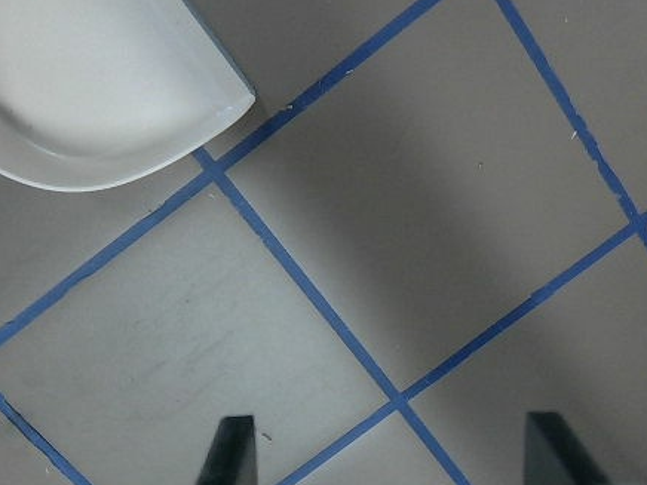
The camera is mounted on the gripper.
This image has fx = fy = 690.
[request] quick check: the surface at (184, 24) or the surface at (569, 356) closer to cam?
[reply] The surface at (184, 24).
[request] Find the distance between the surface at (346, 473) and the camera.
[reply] 22.6 inches.
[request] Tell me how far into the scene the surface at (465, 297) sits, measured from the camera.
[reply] 21.6 inches.
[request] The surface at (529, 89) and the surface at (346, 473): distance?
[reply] 13.4 inches.
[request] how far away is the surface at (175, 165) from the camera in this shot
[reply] 19.9 inches.
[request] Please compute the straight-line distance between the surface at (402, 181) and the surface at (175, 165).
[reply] 6.6 inches.
